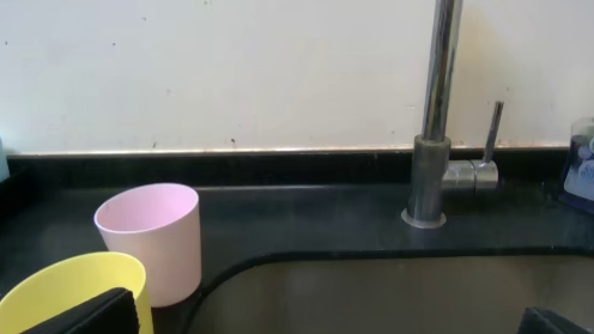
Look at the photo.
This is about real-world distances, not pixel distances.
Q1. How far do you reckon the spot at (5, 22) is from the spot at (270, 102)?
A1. Around 31.3 centimetres.

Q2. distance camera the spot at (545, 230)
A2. Around 40.4 centimetres.

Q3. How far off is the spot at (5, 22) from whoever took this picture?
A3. Around 48.0 centimetres.

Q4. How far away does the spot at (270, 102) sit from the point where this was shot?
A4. Around 49.8 centimetres.

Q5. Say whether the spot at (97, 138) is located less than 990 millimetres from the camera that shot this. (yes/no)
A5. Yes.

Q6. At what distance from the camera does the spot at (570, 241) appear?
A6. Around 38.5 centimetres.

